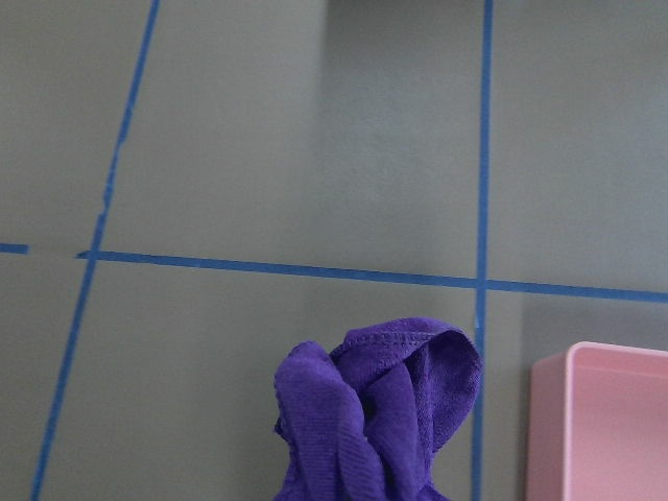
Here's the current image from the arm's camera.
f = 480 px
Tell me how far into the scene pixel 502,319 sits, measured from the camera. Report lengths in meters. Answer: 0.479 meters
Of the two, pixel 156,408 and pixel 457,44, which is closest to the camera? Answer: pixel 156,408
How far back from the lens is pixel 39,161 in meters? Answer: 0.543 meters
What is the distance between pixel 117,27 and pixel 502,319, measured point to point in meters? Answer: 0.559 meters
